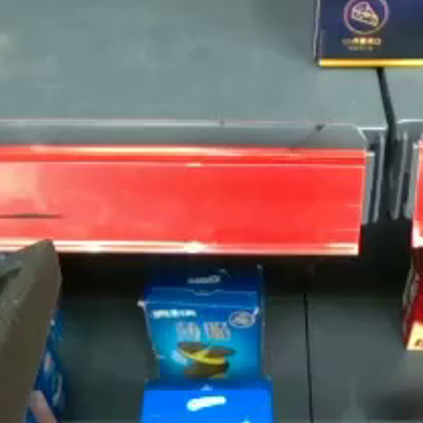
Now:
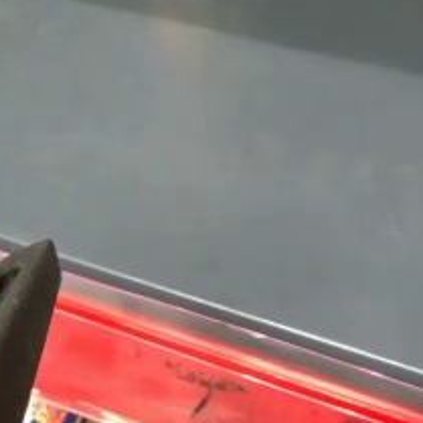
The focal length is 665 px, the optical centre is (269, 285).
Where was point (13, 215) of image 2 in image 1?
out of view
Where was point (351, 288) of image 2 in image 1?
out of view
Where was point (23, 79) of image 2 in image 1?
out of view
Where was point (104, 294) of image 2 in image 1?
out of view
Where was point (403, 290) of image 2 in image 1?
out of view
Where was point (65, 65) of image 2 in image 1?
out of view
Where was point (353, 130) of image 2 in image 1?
out of view
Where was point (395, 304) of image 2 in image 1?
out of view
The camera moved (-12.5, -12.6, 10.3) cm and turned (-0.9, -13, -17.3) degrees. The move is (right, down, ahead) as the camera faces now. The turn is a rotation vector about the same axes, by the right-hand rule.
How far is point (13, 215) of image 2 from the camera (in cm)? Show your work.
Same point in image 1: out of view, so can't triangulate
Depth: about 20.0 cm
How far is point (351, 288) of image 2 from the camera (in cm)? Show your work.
Same point in image 1: out of view, so can't triangulate
Depth: about 18.7 cm
